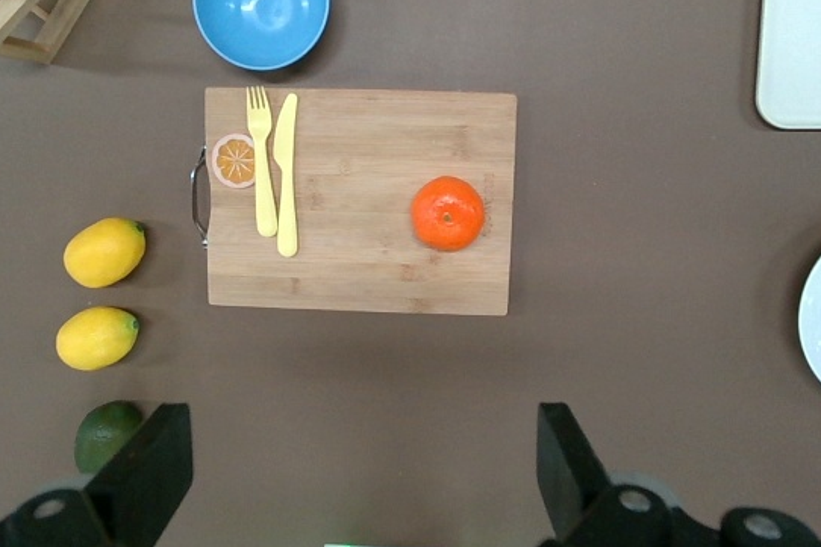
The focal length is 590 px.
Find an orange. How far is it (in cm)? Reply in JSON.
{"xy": [447, 203], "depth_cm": 56.6}
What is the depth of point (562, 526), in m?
0.119
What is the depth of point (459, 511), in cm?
67.2
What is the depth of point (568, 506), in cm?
12.0
